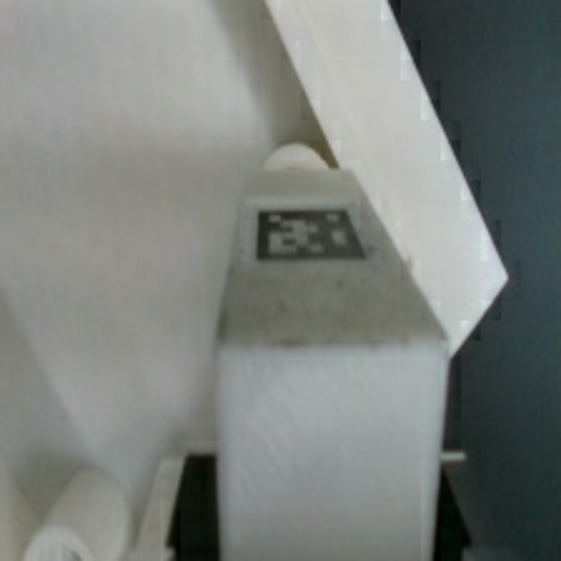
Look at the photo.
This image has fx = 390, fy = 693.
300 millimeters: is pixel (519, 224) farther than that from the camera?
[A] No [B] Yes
[A]

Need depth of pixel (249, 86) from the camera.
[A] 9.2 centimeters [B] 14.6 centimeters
[B]

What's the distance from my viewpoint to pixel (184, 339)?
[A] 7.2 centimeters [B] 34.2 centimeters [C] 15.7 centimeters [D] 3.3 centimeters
[C]

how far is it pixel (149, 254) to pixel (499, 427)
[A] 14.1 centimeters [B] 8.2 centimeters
[A]

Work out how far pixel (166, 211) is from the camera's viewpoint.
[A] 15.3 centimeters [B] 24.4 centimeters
[A]

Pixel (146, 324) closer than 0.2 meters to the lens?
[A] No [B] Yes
[B]

